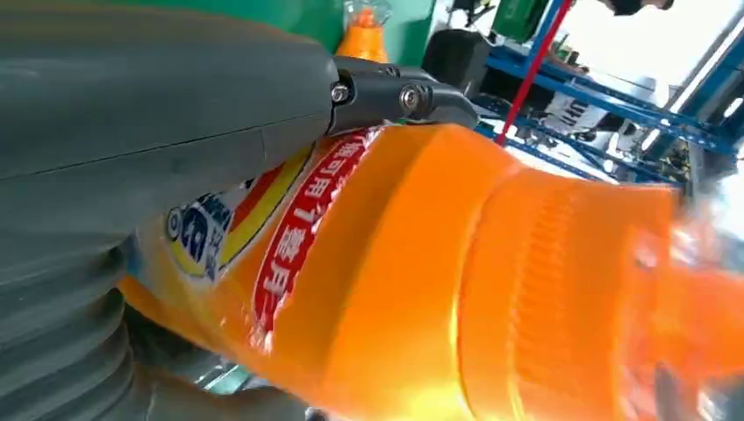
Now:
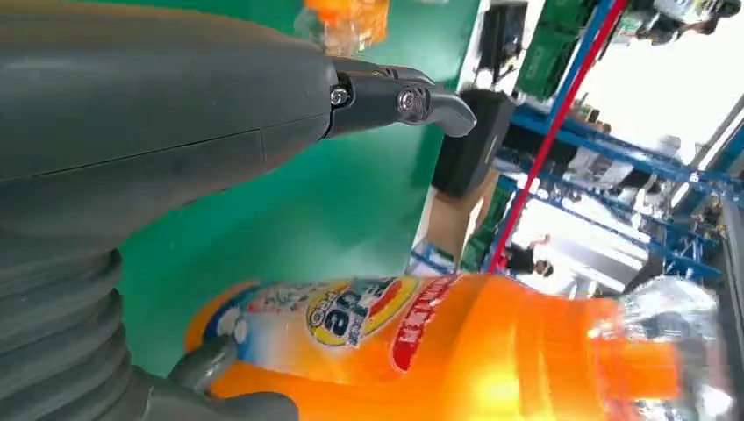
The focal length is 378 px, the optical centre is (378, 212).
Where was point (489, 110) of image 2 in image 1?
[463, 51]
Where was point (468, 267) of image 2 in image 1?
hidden
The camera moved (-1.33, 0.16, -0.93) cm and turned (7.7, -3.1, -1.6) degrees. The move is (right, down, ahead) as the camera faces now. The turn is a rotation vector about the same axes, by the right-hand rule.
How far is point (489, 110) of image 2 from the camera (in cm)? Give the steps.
In image 1: (463, 51)
Lens distortion: small
Corrected for the turn = (463, 51) rotated by (-7.7, 3.1, 1.6) degrees = (484, 109)
Parallax in x = 484 − 489 = -5 px, too small to triangulate
Estimated depth ≈ 83.3 cm
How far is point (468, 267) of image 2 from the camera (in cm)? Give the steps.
In image 1: hidden, so can't triangulate
Estimated depth ≈ 299.5 cm
